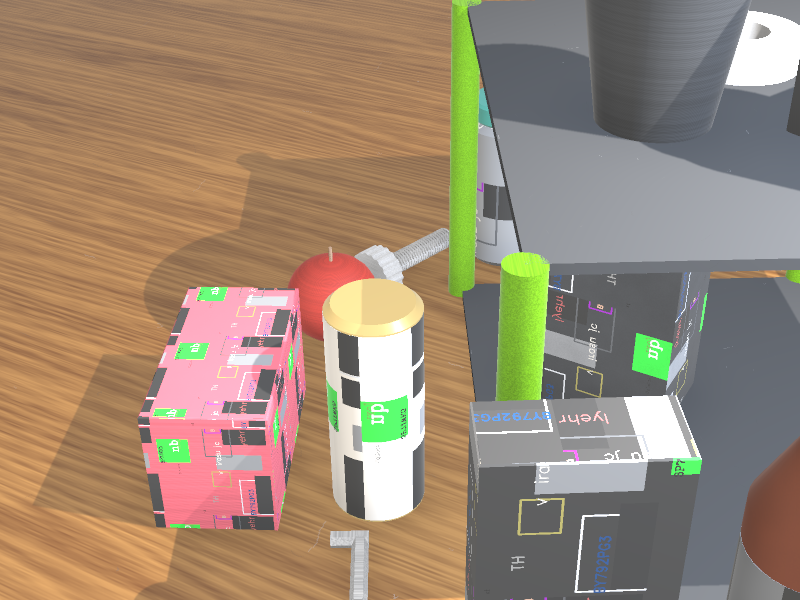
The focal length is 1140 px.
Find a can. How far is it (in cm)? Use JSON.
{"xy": [375, 397], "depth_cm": 58.9}
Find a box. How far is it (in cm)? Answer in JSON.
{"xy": [225, 409], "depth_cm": 60.2}
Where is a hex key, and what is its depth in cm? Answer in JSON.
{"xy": [357, 559], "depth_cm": 60.6}
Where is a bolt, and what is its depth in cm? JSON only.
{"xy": [404, 257], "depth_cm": 84.4}
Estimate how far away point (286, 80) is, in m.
1.21
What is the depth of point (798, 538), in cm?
43.8
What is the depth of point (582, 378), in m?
0.70
